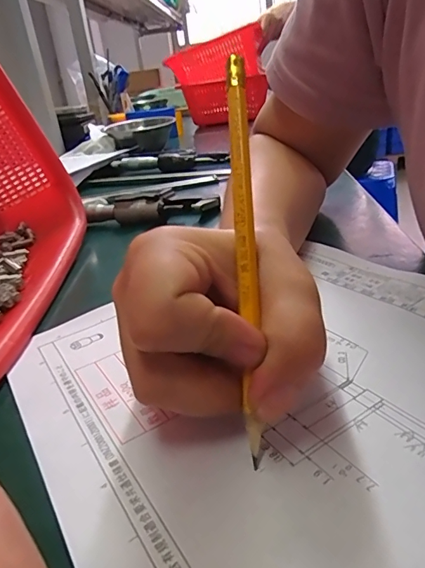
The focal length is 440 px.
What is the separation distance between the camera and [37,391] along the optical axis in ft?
0.66

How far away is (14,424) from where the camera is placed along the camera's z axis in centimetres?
18.3

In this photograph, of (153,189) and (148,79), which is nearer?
(153,189)

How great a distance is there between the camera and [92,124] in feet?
2.64

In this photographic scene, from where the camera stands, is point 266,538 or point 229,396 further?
point 229,396

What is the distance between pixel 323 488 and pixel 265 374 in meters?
0.04

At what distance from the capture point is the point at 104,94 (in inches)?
38.54

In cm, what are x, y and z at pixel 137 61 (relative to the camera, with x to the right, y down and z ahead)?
(-42.4, -125.1, 248.5)

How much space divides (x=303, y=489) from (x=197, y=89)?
0.97 metres

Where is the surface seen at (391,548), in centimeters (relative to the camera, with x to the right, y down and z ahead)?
(4.8, 7.1, 11.8)

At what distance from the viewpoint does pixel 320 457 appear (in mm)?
147

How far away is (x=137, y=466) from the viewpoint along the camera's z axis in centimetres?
15.5

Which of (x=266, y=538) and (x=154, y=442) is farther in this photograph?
(x=154, y=442)

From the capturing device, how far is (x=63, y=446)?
16.7 cm

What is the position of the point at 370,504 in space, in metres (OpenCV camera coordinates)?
(0.047, 0.065, 0.130)

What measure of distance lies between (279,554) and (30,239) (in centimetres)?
31.9

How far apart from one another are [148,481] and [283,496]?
0.147 ft

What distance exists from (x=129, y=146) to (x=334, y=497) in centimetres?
67.0

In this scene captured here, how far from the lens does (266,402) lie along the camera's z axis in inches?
5.55

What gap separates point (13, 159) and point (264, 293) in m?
0.32

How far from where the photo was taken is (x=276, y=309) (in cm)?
15.0

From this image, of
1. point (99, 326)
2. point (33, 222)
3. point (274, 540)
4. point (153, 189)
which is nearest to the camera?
point (274, 540)

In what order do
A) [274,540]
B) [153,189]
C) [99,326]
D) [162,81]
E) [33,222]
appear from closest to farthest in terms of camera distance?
[274,540], [99,326], [33,222], [153,189], [162,81]
